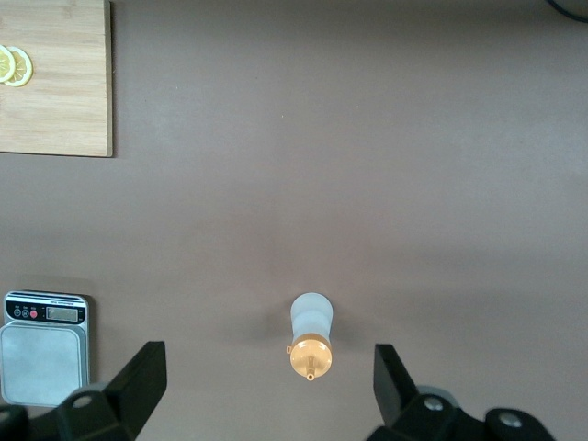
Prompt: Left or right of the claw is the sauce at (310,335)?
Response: Right

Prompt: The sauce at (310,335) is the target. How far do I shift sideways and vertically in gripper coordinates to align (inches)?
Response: 1.3 inches right, 4.8 inches down

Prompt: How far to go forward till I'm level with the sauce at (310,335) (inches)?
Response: About 11.3 inches

